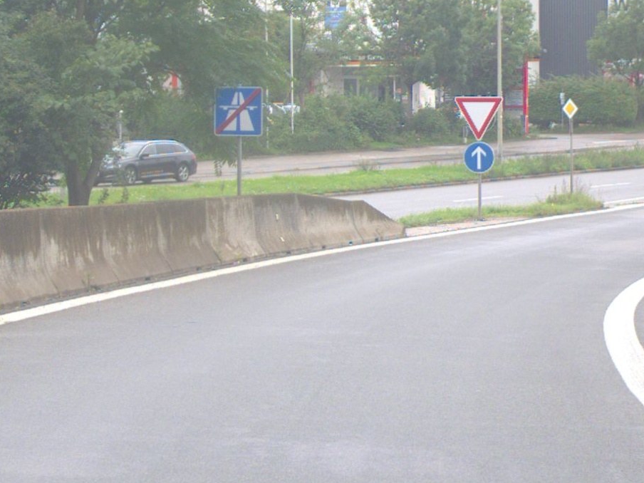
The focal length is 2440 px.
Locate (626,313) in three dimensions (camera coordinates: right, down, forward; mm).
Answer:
(3160, 739, 25442)

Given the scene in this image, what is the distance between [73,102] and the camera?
33693mm

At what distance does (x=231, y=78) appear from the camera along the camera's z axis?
41.8 m

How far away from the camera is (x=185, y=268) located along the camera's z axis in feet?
106

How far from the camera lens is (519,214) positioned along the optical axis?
55476mm

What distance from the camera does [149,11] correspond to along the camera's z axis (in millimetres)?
41363

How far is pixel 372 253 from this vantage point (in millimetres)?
37833

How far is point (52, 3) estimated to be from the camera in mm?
36722

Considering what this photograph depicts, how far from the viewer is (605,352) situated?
66.6 feet

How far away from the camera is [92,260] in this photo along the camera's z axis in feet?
91.6
